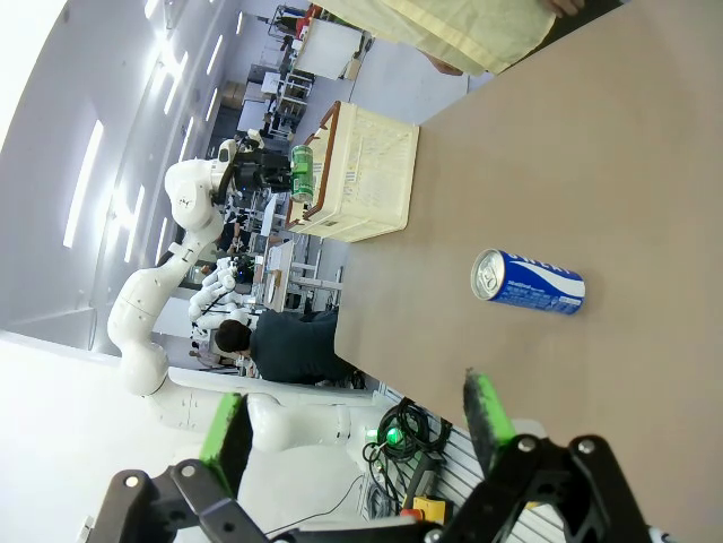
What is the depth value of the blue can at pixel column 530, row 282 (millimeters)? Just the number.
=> 388
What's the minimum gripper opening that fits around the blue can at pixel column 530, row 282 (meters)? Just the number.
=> 0.050
